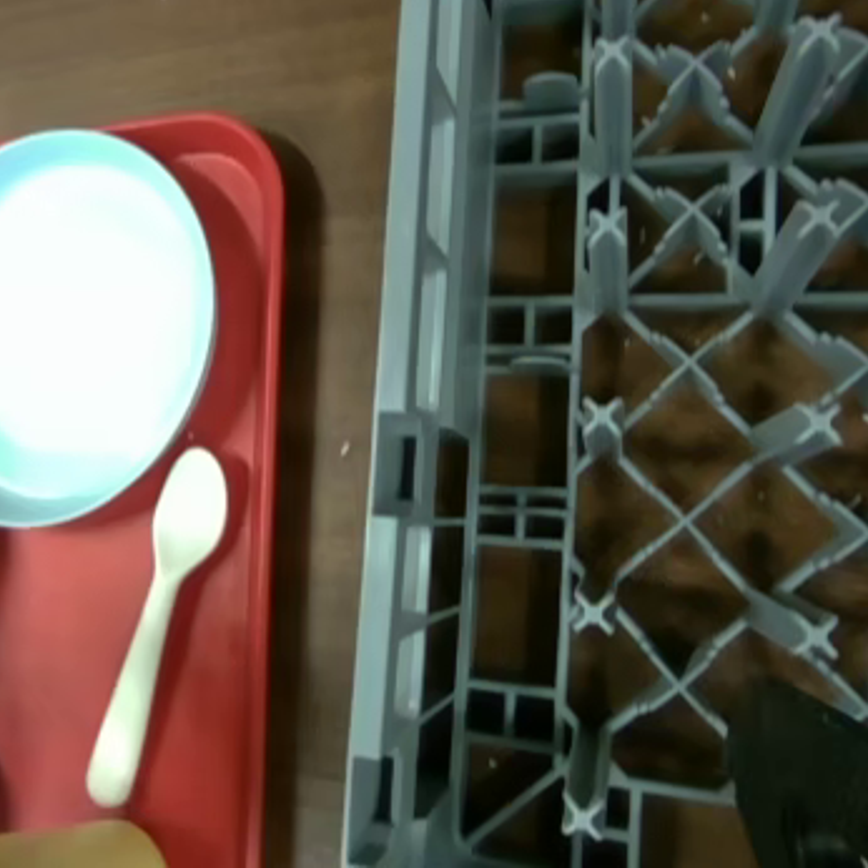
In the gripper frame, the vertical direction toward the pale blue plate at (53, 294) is down.
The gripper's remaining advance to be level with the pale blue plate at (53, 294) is 31.1 cm.
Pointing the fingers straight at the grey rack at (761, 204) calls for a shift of 14.7 cm right and 2.0 cm up.
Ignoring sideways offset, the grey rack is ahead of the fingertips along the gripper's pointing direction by 22.2 cm.
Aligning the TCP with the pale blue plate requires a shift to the left.
